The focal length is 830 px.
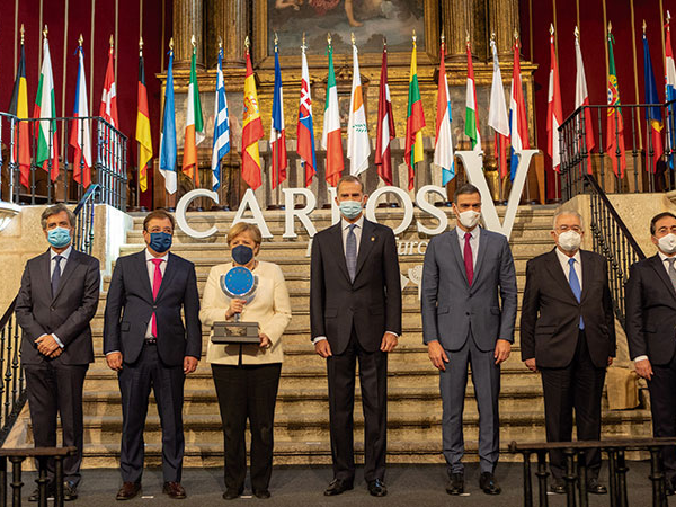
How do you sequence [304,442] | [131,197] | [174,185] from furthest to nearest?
[131,197], [174,185], [304,442]

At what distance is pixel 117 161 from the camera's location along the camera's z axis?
28.9ft

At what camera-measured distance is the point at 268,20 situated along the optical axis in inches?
497

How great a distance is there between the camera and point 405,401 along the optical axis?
5.64 metres

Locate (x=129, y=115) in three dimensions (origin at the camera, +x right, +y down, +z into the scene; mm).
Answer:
(-3335, -2202, 13316)

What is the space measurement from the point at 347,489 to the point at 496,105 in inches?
250

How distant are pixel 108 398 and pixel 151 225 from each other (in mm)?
1733

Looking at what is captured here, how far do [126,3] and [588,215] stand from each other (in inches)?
354

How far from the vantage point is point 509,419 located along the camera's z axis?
17.7 ft

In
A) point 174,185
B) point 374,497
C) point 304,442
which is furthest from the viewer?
point 174,185

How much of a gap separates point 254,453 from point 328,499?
0.44 metres

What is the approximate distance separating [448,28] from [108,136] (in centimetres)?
593

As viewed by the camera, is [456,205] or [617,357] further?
[617,357]

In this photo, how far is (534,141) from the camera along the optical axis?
1184 cm

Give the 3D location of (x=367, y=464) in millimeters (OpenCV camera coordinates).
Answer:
(153, 1084, 4281)

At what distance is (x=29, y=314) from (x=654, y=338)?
3.22 metres

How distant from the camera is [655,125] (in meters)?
10.00

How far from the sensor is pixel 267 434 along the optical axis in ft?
13.9

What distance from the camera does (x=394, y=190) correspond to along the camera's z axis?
800cm

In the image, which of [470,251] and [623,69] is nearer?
[470,251]

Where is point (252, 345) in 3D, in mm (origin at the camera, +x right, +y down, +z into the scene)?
(-433, 468, 4249)

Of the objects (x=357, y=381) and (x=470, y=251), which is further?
(x=357, y=381)

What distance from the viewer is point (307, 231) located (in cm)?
816
